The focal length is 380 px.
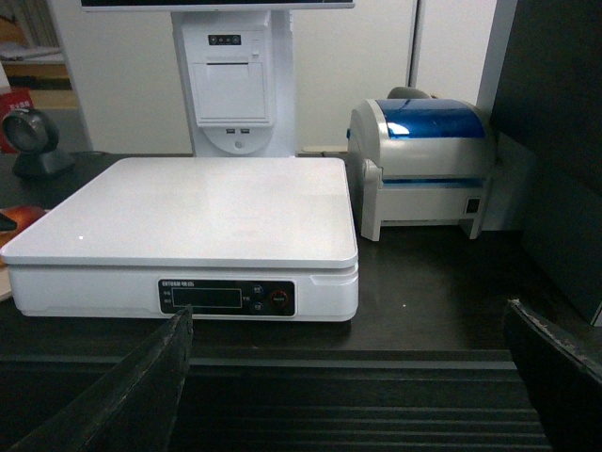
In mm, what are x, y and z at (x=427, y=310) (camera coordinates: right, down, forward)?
(135, 87, 426)

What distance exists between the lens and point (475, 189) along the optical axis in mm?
509

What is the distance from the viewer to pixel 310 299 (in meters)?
0.37

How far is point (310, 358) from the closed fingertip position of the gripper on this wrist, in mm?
292

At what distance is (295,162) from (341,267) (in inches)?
10.37

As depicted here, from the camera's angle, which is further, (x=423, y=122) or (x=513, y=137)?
(x=423, y=122)

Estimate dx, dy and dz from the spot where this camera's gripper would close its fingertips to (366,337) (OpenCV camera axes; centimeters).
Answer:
(5.2, 8.5, 28.9)

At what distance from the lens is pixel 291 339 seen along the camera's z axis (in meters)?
0.38

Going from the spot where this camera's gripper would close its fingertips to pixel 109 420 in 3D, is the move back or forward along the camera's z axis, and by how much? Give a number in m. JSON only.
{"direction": "back", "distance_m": 0.038}

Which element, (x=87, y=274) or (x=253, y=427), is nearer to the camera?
(x=87, y=274)

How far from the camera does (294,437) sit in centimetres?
42.9

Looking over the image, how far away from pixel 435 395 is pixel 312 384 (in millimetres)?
133

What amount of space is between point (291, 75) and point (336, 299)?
415 millimetres

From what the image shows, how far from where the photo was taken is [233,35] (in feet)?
1.78

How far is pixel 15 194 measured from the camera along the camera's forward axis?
0.69m

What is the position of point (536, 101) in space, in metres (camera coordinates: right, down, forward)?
(0.239, -0.139, 0.392)

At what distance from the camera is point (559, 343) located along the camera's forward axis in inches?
3.21

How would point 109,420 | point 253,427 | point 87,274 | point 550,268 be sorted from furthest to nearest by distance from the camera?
point 550,268
point 253,427
point 87,274
point 109,420

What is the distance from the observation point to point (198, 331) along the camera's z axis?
0.39m

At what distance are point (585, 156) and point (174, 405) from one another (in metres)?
0.37

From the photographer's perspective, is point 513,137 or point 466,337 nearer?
point 466,337

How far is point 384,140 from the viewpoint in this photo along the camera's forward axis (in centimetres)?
47.9

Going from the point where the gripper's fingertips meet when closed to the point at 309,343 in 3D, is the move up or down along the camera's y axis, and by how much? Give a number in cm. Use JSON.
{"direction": "down", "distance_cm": 8.8}

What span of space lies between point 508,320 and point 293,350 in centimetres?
30.0

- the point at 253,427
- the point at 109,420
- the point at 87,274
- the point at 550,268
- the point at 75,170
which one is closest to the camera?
the point at 109,420

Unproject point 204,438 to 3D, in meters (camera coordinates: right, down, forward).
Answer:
(-0.119, 0.237, 0.433)

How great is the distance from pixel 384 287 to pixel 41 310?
37.3 centimetres
